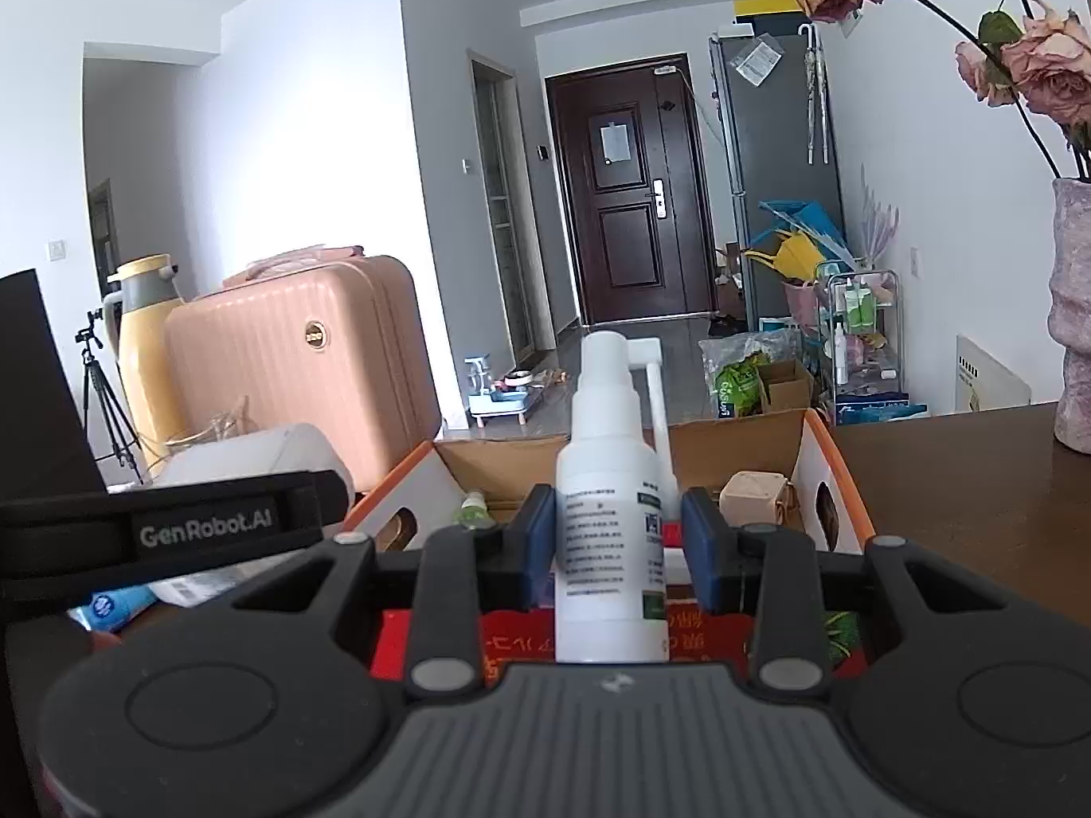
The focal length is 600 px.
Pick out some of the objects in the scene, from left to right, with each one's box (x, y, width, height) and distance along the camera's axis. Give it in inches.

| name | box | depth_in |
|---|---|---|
| yellow thermos jug | [104, 254, 83, 219] | 22.5 |
| pink suitcase | [164, 247, 277, 244] | 19.9 |
| dark brown door | [548, 56, 166, 268] | 179.3 |
| gray refrigerator | [710, 28, 134, 302] | 108.6 |
| yellow watering can | [744, 231, 81, 53] | 98.4 |
| cardboard box | [759, 360, 55, 53] | 85.1 |
| metal rolling cart | [816, 264, 92, 159] | 70.6 |
| dried pink rose | [956, 41, 59, 67] | 16.2 |

